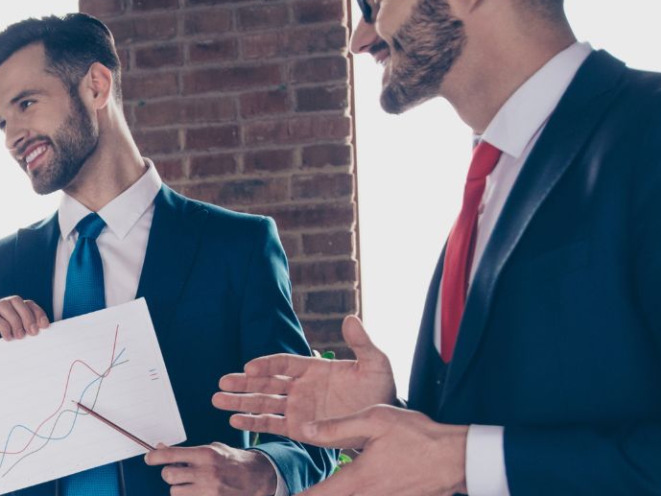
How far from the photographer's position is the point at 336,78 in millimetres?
3124

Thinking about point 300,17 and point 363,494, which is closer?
point 363,494

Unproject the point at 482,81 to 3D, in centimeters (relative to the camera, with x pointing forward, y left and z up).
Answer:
(151, -19, 22)

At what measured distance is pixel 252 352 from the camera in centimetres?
194

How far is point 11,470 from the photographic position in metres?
1.63

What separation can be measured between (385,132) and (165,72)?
2.32 ft

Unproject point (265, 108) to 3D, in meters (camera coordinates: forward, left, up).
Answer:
(3.13, 0.19, 0.39)

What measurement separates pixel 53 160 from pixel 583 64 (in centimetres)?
106

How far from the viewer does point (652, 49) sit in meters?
3.37

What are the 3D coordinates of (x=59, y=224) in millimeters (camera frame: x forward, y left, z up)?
(2081, 531, 47)

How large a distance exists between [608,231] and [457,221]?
0.32m

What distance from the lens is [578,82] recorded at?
1.38 meters

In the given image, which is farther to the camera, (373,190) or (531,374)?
(373,190)

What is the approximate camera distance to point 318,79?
3.13 meters

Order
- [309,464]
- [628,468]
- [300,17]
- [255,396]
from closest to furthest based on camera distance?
[628,468] → [255,396] → [309,464] → [300,17]

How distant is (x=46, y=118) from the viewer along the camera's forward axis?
2.09 meters

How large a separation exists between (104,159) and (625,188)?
1177mm

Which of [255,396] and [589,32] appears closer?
[255,396]

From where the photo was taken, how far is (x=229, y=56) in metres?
3.14

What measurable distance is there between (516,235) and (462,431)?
24cm

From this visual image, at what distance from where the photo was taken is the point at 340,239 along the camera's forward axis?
10.2 ft

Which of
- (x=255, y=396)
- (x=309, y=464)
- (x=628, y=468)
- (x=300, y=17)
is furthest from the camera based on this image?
(x=300, y=17)

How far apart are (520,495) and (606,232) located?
293 millimetres
